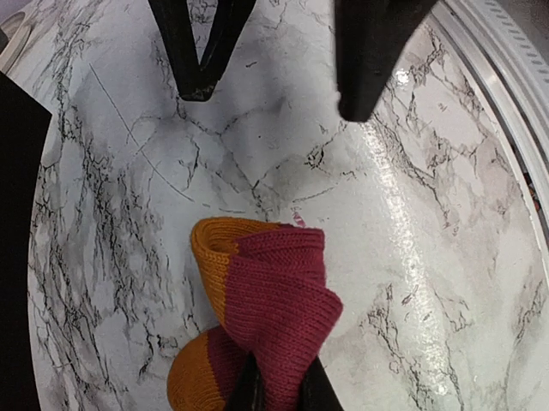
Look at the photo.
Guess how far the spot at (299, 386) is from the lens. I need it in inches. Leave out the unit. 2.7
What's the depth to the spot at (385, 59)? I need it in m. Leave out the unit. 0.065
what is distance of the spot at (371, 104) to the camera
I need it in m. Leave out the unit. 0.074
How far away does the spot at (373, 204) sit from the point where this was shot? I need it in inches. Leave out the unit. 5.8
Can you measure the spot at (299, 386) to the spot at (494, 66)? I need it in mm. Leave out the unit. 259
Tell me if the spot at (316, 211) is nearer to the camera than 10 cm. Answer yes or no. no
